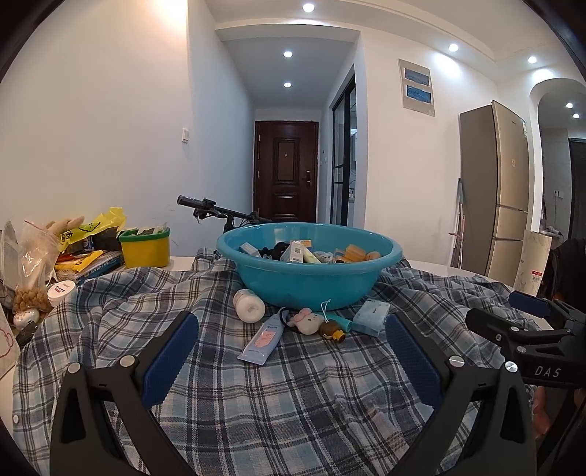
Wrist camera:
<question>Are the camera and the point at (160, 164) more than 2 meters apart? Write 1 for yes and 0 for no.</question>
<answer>0</answer>
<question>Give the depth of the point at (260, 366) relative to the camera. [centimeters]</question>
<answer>22.3</answer>
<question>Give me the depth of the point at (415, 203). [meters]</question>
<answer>1.577</answer>
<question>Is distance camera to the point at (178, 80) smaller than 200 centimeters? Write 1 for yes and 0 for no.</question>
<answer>1</answer>
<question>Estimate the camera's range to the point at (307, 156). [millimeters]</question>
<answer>3933</answer>
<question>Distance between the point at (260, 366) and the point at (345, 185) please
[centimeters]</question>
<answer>256.9</answer>
